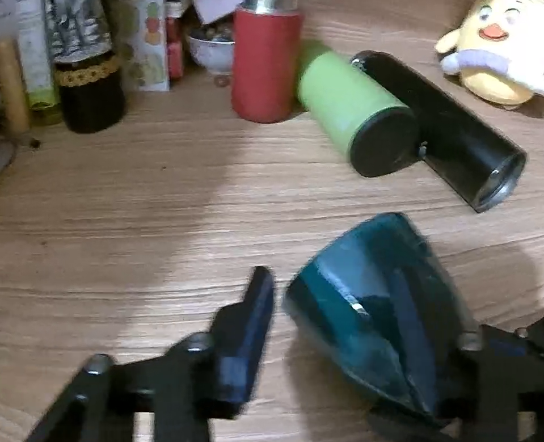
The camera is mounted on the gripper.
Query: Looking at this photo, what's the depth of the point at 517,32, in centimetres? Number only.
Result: 31.6
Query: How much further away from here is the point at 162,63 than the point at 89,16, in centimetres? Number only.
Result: 11.5
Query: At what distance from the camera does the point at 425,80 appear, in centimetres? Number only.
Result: 28.9
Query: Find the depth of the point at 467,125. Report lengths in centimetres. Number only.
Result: 24.0
